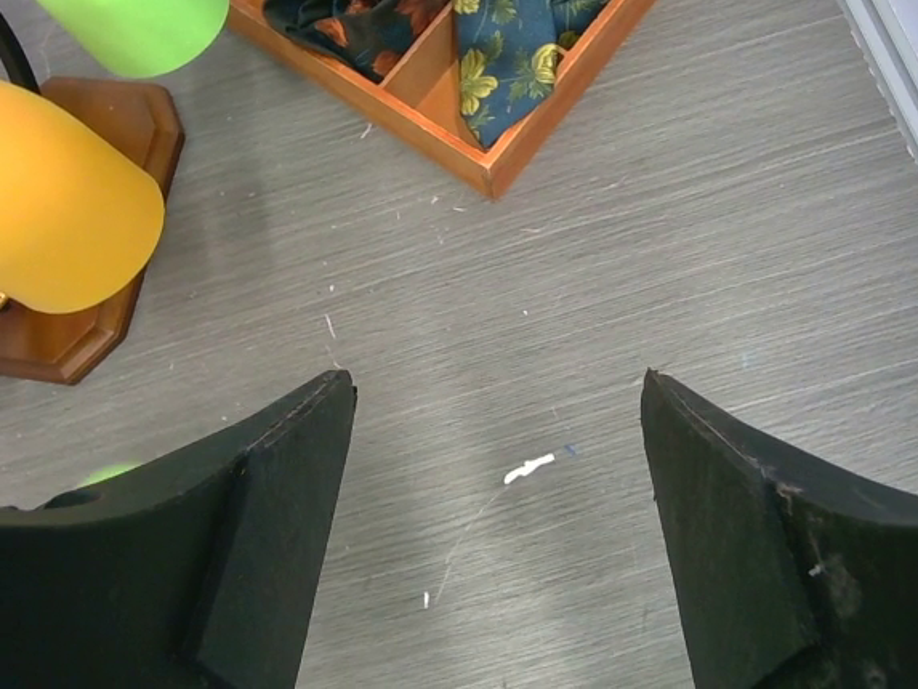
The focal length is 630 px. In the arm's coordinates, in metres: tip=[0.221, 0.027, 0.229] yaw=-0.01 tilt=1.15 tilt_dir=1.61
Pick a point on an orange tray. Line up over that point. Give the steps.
Orange tray: pixel (393, 104)
Spot straight below the gripper: (541, 447)
Offset right in the picture ≈ -0.083 m
Offset up in the picture ≈ 0.197 m
Picture right, in the arm's axes = (cos(yaw), sin(yaw)) = (cos(-0.01), sin(-0.01)) = (1.000, -0.010)
Picture up, in the arm's axes = (-sin(yaw), cos(yaw)) = (0.010, 1.000)
Move = offset right * picture right + offset up * picture up = -0.083 * (1.000, -0.010) + 0.197 * (0.010, 1.000) = (-0.081, 0.198) m
Goal = tip + move = (0.221, 0.027) + (-0.081, 0.198) = (0.140, 0.225) m
Distance to move = sqrt((-0.081)^2 + 0.198^2) = 0.214 m
Lined up before the move (within 0.02 m)? 0.214 >= 0.02, so no
